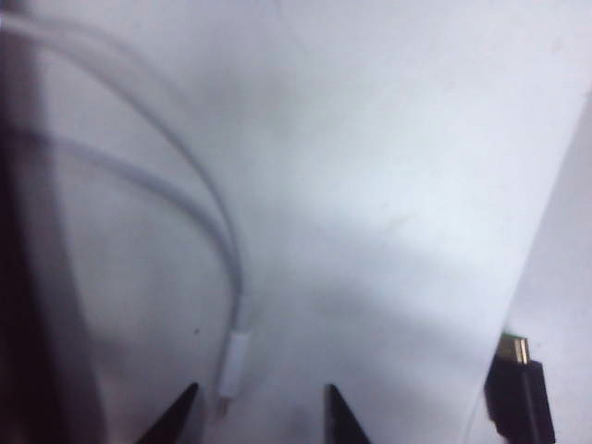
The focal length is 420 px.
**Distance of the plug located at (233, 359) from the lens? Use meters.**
0.127

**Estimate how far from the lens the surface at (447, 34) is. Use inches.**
4.5

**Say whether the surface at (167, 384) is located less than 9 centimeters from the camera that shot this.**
No.

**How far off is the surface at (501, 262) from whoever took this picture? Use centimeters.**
11.4

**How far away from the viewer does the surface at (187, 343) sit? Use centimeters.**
12.9

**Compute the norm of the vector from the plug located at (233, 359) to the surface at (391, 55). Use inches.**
3.9

